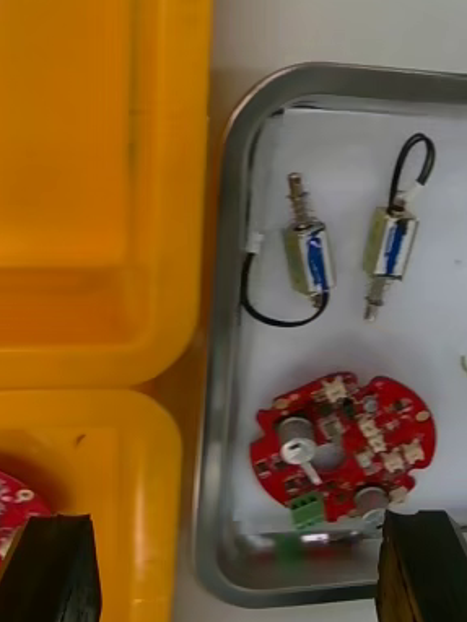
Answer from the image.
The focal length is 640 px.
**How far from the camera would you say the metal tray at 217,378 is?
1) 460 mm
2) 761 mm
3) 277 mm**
3)

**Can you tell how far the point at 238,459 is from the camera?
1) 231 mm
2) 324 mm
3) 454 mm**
2)

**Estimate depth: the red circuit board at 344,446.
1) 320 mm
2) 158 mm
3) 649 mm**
1)

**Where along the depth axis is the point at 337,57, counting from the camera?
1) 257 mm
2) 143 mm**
1)

